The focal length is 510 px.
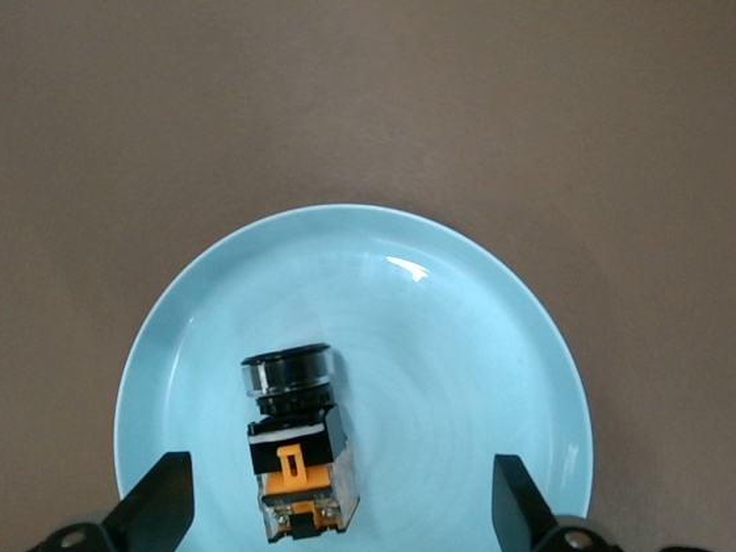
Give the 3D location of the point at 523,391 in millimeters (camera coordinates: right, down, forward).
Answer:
(60, 45, 195)

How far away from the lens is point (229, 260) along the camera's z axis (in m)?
0.208

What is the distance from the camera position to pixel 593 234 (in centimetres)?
20.1

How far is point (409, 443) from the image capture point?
204mm

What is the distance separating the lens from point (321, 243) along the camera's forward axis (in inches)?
8.18

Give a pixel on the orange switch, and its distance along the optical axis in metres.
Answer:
(293,447), 0.179 metres

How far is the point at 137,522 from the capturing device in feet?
0.380

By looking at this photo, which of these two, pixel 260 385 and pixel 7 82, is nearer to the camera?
pixel 260 385

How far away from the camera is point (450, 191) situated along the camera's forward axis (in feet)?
0.690

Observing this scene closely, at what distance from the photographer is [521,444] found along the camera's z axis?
195 millimetres

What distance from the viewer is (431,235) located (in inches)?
7.69

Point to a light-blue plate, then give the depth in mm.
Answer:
(476,362), 200 mm

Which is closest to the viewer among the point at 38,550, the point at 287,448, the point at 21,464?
the point at 38,550

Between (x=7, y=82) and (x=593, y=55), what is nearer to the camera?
(x=593, y=55)

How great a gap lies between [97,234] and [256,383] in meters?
0.109

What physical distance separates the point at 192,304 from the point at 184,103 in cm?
9.1

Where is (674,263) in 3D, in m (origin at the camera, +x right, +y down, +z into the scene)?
(0.120, -0.005, 0.196)

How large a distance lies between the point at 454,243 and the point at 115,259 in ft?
0.495

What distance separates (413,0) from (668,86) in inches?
4.29
